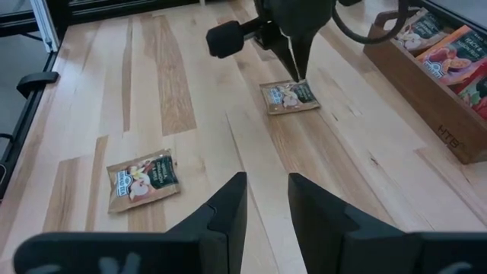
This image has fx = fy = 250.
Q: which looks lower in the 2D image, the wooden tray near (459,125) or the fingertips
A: The fingertips.
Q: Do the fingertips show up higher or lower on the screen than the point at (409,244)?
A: Higher.
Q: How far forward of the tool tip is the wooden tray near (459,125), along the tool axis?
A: Roughly 167 mm.
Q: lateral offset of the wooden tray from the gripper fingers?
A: 230 mm right.
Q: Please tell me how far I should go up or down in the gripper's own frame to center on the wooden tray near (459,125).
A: 27 mm down.
